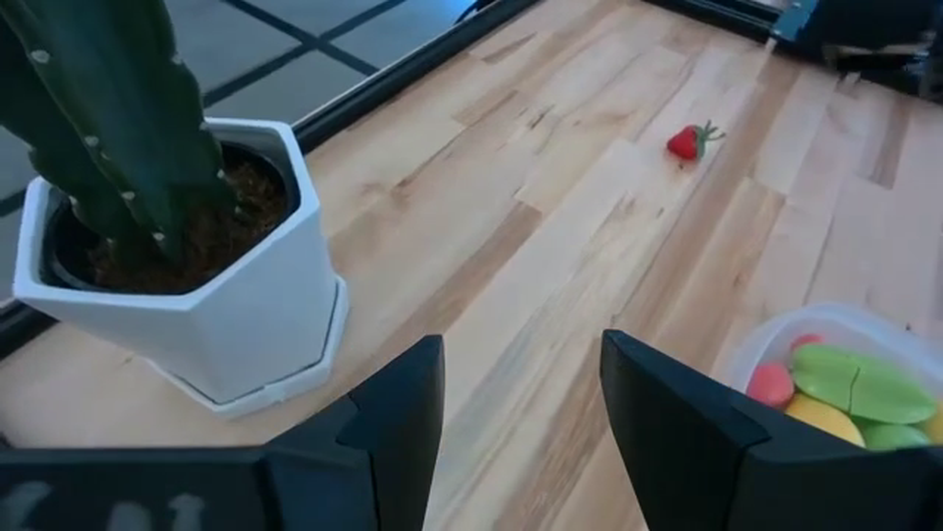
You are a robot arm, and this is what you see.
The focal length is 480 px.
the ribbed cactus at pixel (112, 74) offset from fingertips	139 mm to the left; 63 mm up; 83 mm forward
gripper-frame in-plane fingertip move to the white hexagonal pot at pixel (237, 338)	131 mm to the left; 59 mm down
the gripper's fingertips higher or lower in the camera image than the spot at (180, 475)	higher
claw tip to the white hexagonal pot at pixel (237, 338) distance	185 mm
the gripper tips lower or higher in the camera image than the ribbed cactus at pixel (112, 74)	lower
